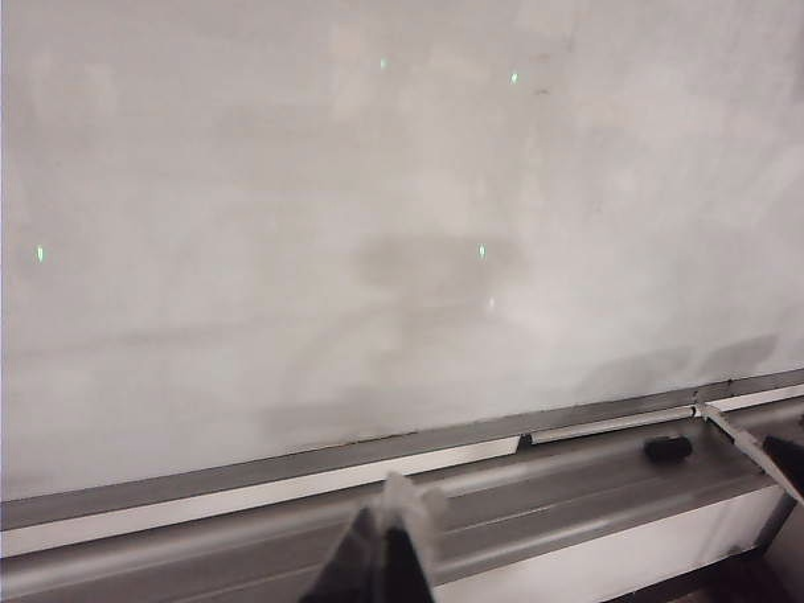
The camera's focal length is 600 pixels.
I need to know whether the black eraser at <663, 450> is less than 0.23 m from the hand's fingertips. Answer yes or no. no
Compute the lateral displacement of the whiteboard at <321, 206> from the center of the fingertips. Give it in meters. 0.041 m left
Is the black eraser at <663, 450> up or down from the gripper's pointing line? down
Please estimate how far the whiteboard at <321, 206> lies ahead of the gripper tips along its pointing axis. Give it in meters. about 0.180 m
